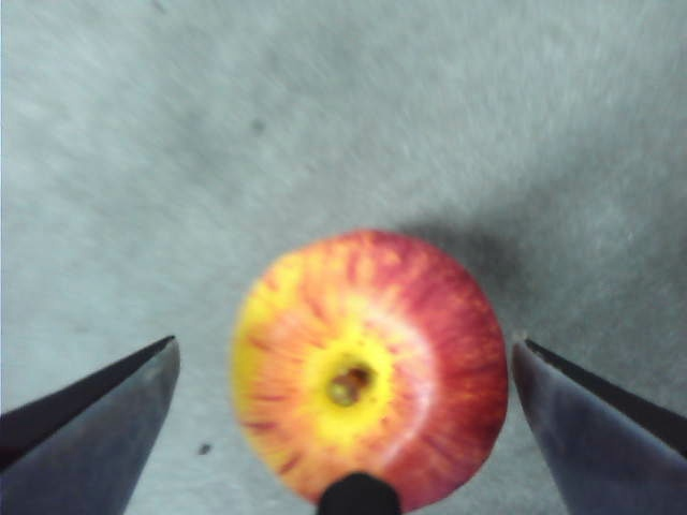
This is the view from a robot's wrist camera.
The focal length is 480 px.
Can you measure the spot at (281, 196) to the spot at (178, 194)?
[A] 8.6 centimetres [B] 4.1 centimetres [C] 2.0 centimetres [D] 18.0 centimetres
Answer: [B] 4.1 centimetres
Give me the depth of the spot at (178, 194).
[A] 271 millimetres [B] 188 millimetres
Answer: [B] 188 millimetres
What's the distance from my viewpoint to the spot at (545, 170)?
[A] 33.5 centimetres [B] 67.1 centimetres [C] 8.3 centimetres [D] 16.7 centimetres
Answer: [D] 16.7 centimetres
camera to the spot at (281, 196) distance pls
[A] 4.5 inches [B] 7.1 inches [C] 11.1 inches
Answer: [B] 7.1 inches
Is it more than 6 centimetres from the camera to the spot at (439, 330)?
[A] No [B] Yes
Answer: [B] Yes
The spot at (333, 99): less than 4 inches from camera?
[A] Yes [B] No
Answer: [B] No
